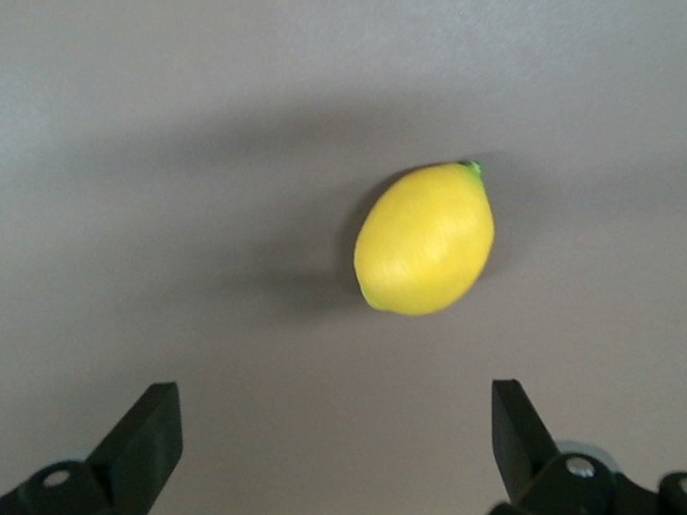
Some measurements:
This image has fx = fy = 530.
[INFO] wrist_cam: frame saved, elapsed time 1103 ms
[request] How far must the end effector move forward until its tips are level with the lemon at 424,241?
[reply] 8.3 centimetres
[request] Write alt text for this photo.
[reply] A lemon on a grey surface, seen from above a robot gripper.
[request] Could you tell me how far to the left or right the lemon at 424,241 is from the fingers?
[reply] 3.5 centimetres right
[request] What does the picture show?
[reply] A yellow lemon with a green tip lies on a plain grey surface, with two black gripper fingers at the bottom of the view.
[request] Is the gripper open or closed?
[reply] It's open.
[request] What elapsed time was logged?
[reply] 1103 ms
